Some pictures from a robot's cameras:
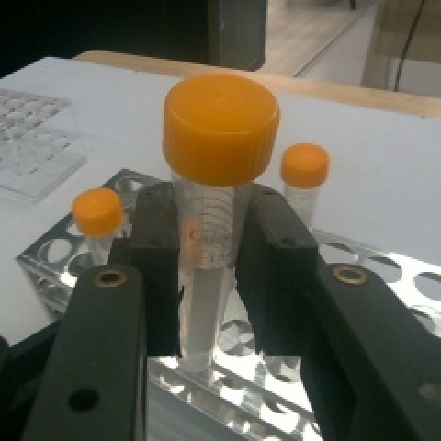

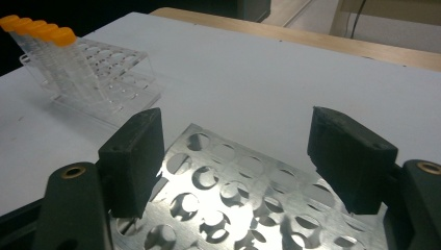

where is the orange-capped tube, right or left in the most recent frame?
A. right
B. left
B
